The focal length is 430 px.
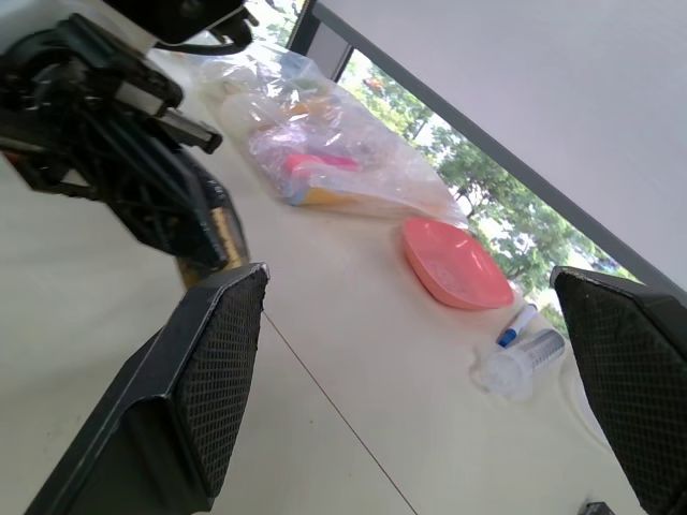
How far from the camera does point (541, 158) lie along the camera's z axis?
0.622 m

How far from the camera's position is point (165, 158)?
0.131m

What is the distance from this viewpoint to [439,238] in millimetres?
575

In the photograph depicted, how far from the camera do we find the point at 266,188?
49.3 centimetres

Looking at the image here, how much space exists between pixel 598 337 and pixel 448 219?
532 mm

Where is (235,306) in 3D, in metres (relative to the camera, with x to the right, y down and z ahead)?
(-0.019, 0.009, 0.078)

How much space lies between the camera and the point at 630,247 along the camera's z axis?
0.596 m

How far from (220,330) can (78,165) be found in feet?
0.326

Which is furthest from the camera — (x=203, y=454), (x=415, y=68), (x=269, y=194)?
(x=415, y=68)

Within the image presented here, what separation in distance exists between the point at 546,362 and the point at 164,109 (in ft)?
1.606

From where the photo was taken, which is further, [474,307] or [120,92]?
[474,307]

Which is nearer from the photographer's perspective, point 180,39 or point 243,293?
point 243,293

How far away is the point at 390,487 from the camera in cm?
28.4

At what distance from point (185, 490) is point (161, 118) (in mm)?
137

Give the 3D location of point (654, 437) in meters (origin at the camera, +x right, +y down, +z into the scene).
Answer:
(0.049, 0.028, 0.065)

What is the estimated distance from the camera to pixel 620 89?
1.800 feet

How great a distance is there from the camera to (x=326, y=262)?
443mm

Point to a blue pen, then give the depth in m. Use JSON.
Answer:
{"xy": [508, 337], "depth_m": 0.493}
